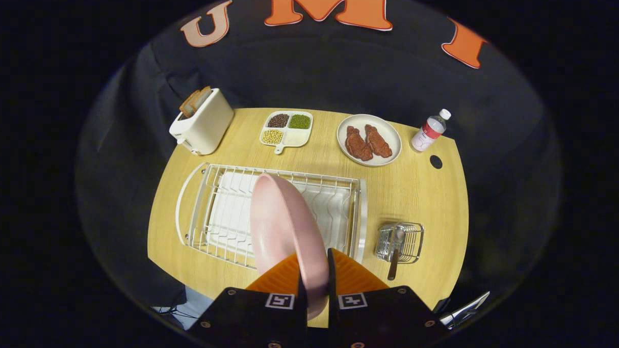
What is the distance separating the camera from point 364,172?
425 mm

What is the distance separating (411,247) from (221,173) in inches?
20.99

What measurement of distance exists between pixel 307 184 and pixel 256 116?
1.107 ft

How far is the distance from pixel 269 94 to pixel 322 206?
539 mm

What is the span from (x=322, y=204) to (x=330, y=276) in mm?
294

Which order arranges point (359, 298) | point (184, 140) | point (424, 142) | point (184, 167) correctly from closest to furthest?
1. point (359, 298)
2. point (184, 140)
3. point (424, 142)
4. point (184, 167)

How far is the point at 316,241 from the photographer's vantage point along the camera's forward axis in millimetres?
102

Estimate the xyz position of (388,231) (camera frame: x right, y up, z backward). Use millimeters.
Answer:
(165, -137, -301)

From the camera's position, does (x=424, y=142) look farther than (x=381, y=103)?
No

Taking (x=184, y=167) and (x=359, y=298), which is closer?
(x=359, y=298)

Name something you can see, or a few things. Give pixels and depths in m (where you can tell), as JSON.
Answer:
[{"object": "water bottle", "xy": [430, 131]}, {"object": "wooden table", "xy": [423, 196], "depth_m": 0.387}, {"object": "small wire basket", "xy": [412, 243]}, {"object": "white toaster", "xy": [202, 123], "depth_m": 0.366}, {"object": "white wire dish rack", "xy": [210, 218]}, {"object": "pink plate", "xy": [284, 227]}]

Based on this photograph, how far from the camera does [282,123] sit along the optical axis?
1.634 ft

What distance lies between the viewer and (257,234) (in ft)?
0.77

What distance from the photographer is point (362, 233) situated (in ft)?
0.80

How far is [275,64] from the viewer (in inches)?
17.36

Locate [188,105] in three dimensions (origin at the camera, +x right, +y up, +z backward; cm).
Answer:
(-33.4, 22.2, -33.3)

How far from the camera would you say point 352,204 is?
0.38 meters

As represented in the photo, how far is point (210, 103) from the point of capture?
375mm
